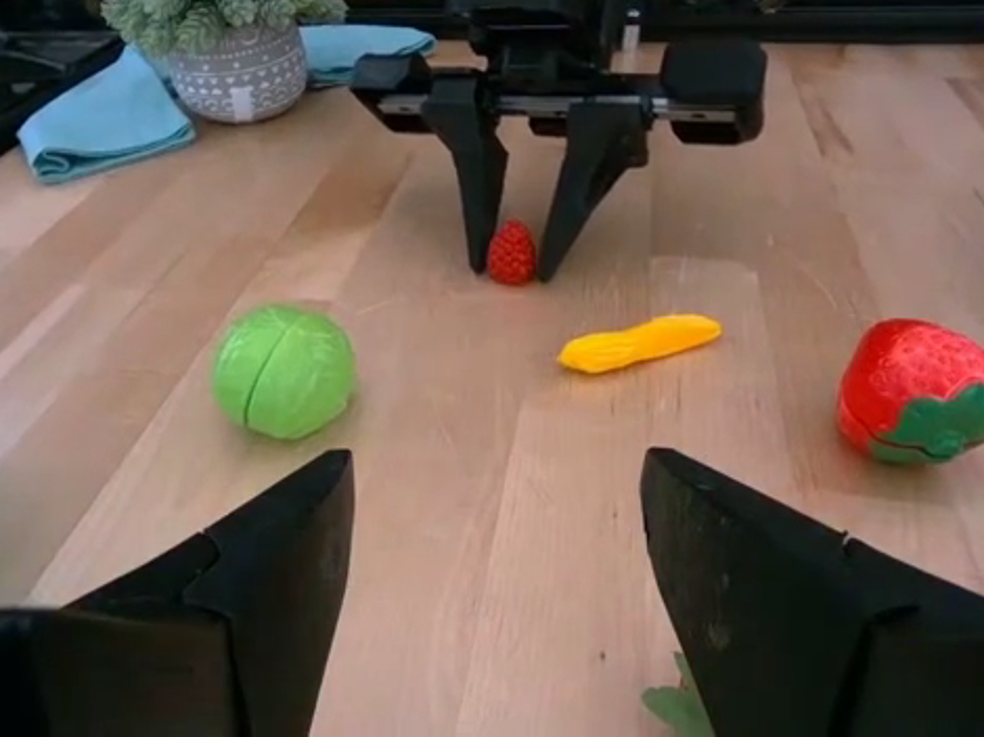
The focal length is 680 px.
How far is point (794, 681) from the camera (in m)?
0.06
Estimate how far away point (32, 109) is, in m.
0.49
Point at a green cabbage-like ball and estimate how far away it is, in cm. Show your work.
Location: (285, 380)
Opposite edges: (217, 349), (350, 393)
Size in pixels = √((350 − 217)² + (393 − 349)²) = 140 px
Actual size ≈ 4.9 cm
Distance from the camera = focal length × actual size ÷ size in pixels = 680 × 4.9 ÷ 140 = 23.8 cm
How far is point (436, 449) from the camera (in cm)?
24.3
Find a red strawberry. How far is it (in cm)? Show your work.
Location: (922, 382)
Opposite edges: (907, 461), (936, 324)
Size in pixels = √((936 − 907)² + (461 − 324)²) = 140 px
Actual size ≈ 4.3 cm
Distance from the camera = focal length × actual size ÷ size in pixels = 680 × 4.3 ÷ 140 = 20.9 cm
